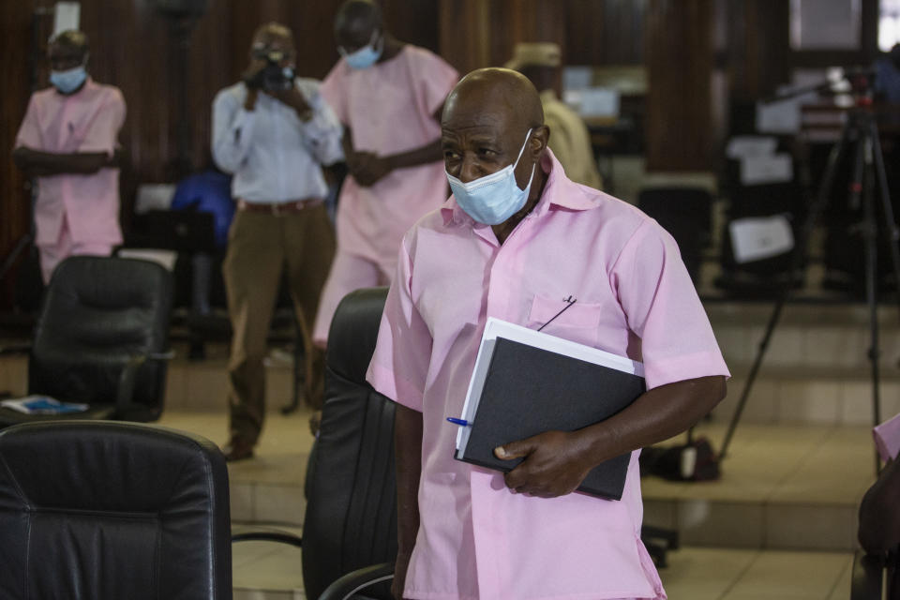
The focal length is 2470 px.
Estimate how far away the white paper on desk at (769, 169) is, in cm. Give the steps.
Endpoints: (739, 171), (793, 167)
Actual span ≈ 29.9 cm
Span in the image = √((793 − 739)² + (171 − 167)²) = 54 px
Distance from the camera = focal length × actual span / span in the image = 2470 × 29.9 / 54 = 1367.6 cm
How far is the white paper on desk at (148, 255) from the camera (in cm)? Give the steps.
Endpoints: (119, 249), (175, 265)
Actual span ≈ 27.4 cm
Span in the image = √((175 − 119)² + (265 − 249)²) = 58 px
Distance from the camera = focal length × actual span / span in the image = 2470 × 27.4 / 58 = 1166.9 cm
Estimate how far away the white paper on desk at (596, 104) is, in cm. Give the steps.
Endpoints: (579, 104), (620, 104)
Actual span ≈ 28.7 cm
Span in the image = 620 − 579 = 41 px
Distance from the camera = focal length × actual span / span in the image = 2470 × 28.7 / 41 = 1729.0 cm
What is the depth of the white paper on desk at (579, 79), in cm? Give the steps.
Endpoints: (562, 78), (593, 78)
Actual span ≈ 24.9 cm
Span in the image = 593 − 562 = 31 px
Distance from the camera = focal length × actual span / span in the image = 2470 × 24.9 / 31 = 1984.0 cm
